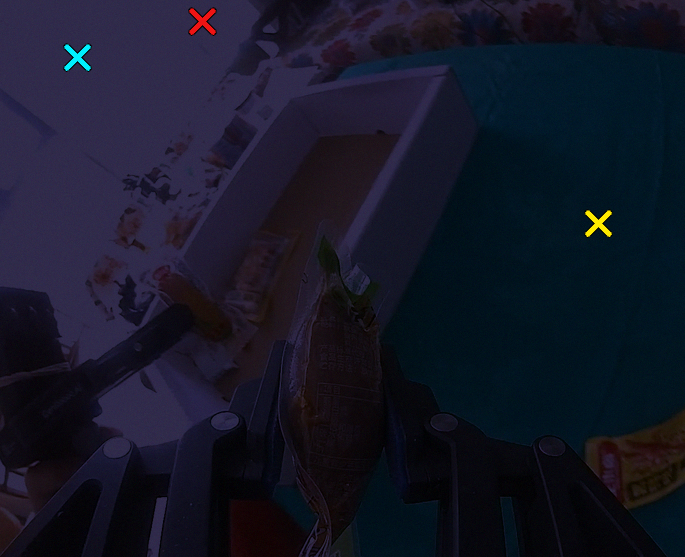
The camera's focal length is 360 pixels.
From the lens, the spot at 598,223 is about 0.28 meters away.
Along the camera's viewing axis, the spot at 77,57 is 1.40 meters out.
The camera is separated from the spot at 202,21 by 1.45 meters.
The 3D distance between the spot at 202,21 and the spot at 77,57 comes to 0.84 meters.
